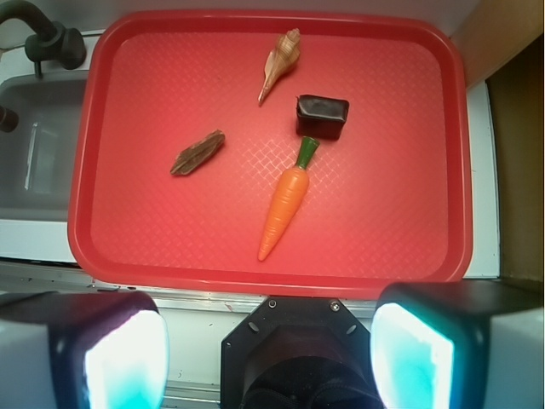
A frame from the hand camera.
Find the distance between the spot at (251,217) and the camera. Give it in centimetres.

Approximately 29.4 cm

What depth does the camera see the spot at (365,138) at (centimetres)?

Approximately 29.8 cm

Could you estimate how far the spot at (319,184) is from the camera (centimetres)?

Approximately 29.5 cm

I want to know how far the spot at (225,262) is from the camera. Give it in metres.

Approximately 0.291 m

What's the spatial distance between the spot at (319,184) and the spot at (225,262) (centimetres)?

Approximately 12.8 cm

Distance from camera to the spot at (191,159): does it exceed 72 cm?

Nope

